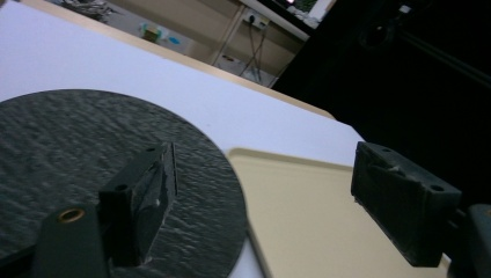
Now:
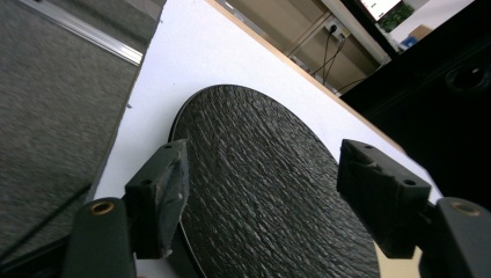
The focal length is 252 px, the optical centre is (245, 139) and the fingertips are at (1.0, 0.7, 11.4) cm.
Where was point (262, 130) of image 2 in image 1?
[110, 126]
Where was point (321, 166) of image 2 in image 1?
[190, 145]
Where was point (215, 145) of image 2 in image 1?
[30, 151]
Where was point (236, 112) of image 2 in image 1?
[68, 115]
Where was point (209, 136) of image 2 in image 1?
[17, 143]
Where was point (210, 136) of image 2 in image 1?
[19, 143]
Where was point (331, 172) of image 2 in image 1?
[203, 148]
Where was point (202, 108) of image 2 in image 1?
[8, 118]
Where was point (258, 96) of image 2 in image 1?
[102, 95]
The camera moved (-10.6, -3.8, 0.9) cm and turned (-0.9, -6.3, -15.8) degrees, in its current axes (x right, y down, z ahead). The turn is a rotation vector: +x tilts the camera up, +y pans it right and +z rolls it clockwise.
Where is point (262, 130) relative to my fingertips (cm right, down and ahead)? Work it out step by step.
In image 1: (110, 126)
Lens distortion: small
Corrected for the turn = (110, 126) rotated by (0.9, 6.3, 15.8) degrees = (152, 92)
Disparity in x = 152 - 262 = -110 px
Pixels from centre = 152 - 245 = -93 px
Depth = (focal length · move right - pixels from centre · move ahead) / disparity = (252 · (-10.6) - (-93) · 0.9) / (-110) = (-2671.2 - (-83.7)) / (-110) = -2587.5 / (-110) = 23.5 cm
Right of the camera = (x - centre x) · depth / focal length = (262 - 245) · 23.5 / 252 = 1.6 cm
Down from the camera = (y - centre y) · depth / focal length = (130 - 139) · 23.5 / 252 = -0.8 cm
From the fingertips = (right, down, depth) - fingertips = (1.6, -0.8, 23.5) - (1.0, 0.7, 11.4) = (0.6, -1.5, 12.1) cm
Between the fingers? no
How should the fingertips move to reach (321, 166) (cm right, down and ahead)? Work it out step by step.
In image 1: (190, 145)
Lens distortion: small
Corrected for the turn = (190, 145) rotated by (0.9, 6.3, 15.8) degrees = (219, 130)
Disparity in x = 219 - 321 = -102 px
Pixels from centre = 219 - 245 = -26 px
Depth = (focal length · move right - pixels from centre · move ahead) / disparity = (252 · (-10.6) - (-26) · 0.9) / (-102) = (-2671.2 - (-23.4)) / (-102) = -2647.8 / (-102) = 26.0 cm
Right of the camera = (x - centre x) · depth / focal length = (321 - 245) · 26.0 / 252 = 7.8 cm
Down from the camera = (y - centre y) · depth / focal length = (166 - 139) · 26.0 / 252 = 2.8 cm
From the fingertips = (right, down, depth) - fingertips = (7.8, 2.8, 26.0) - (1.0, 0.7, 11.4) = (6.8, 2.1, 14.6) cm
Between the fingers? no
